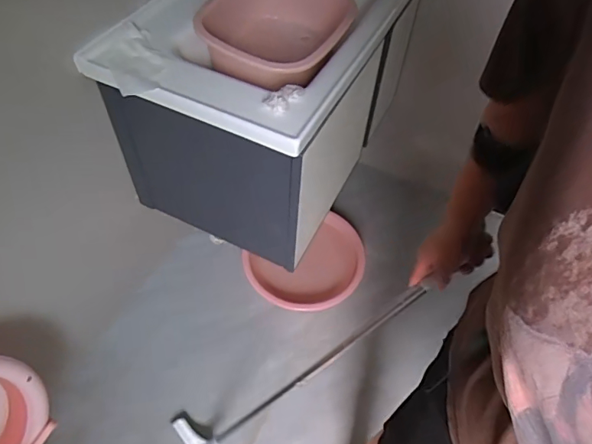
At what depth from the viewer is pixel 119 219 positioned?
1249mm

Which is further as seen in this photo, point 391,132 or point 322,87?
point 391,132

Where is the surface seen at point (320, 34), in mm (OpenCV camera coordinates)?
(64, -490, 1206)

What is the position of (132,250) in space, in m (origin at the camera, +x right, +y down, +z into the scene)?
(-0.460, 0.079, 1.320)

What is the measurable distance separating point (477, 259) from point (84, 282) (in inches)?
40.19

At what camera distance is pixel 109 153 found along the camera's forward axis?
1.104 metres

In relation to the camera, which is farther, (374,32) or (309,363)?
(309,363)

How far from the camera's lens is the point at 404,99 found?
1575 millimetres

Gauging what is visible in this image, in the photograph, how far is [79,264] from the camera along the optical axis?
122.9 centimetres

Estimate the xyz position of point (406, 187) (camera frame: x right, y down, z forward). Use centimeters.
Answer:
(44.3, -14.2, 188.8)

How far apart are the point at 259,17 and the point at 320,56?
0.272 metres

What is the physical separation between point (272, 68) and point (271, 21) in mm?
295

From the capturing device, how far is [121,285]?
52.47 inches

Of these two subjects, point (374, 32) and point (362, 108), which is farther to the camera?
point (362, 108)

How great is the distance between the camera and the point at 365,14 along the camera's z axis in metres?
1.054

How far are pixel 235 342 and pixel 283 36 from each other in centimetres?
86.8

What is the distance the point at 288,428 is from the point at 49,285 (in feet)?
2.346

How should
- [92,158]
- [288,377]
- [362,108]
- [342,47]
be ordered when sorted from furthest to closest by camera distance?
[288,377], [362,108], [92,158], [342,47]

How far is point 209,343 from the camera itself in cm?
139.0

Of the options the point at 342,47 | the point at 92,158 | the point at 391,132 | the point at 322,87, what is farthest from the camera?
the point at 391,132

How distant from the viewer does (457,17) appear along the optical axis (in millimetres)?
1433

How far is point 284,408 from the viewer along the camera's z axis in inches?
49.31

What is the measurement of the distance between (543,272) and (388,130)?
1.505 metres
